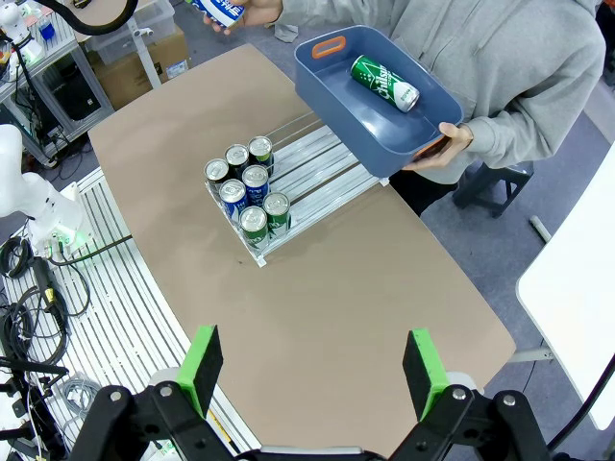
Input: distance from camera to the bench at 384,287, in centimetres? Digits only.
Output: 75.1
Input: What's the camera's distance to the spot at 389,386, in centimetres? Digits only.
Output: 67.7
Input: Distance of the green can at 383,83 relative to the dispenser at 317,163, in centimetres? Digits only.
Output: 30.0
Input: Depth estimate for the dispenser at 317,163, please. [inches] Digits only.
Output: 33.3
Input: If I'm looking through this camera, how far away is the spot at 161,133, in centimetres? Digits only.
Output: 87.1
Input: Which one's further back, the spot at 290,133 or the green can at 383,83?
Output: spot at 290,133
